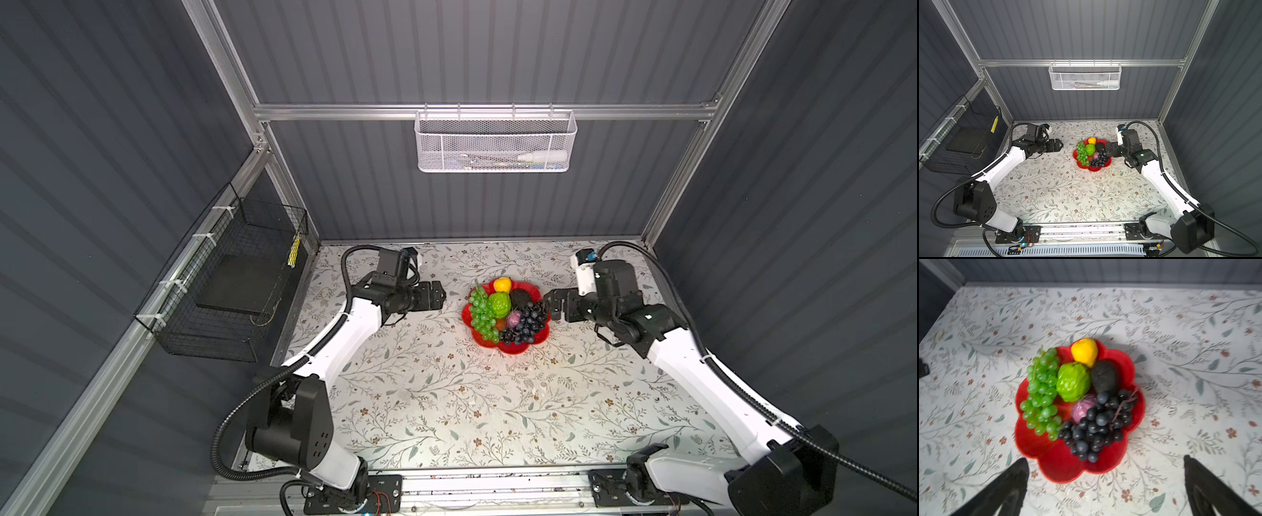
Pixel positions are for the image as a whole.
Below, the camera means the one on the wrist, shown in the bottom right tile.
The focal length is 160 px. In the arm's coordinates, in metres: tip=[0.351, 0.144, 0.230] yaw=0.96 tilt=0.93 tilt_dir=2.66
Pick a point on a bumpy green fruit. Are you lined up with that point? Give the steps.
Bumpy green fruit: at (1073, 381)
Going straight down, the gripper lands at: (1127, 461)
Error right in the image ≈ -0.088 m
Error up in the image ≈ 0.125 m
Image right, in the arm's axes = (cos(yaw), sin(yaw)) = (cos(0.96), sin(0.96)) = (0.574, 0.819)
Image up, in the arm's axes = (-sin(yaw), cos(yaw)) = (-0.819, 0.574)
Move = error right * image right + error up * image up = -0.088 * (0.574, 0.819) + 0.125 * (-0.819, 0.574) = (-0.153, 0.000) m
Goal = tip + move = (0.351, 0.144) + (-0.153, 0.000) = (0.198, 0.144) m
Length of the move = sqrt((-0.153)^2 + 0.000^2) = 0.153 m
Lined up (within 0.02 m)? 0.153 >= 0.02, so no
